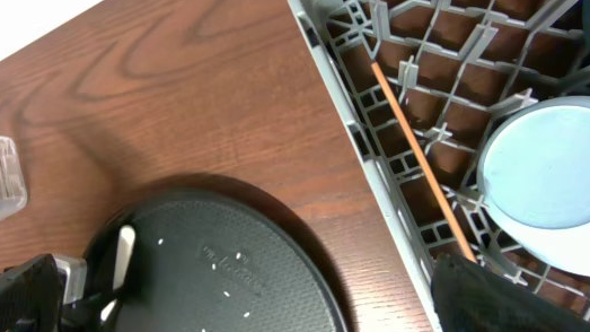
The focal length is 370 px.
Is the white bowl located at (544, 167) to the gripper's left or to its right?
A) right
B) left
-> A
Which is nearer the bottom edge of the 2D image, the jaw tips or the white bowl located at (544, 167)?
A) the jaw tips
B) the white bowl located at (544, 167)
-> A
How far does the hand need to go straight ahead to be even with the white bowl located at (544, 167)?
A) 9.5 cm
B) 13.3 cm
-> B
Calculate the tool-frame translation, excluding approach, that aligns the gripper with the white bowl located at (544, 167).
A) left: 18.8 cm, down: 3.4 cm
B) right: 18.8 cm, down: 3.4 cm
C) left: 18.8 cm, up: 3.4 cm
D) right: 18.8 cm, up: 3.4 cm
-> B
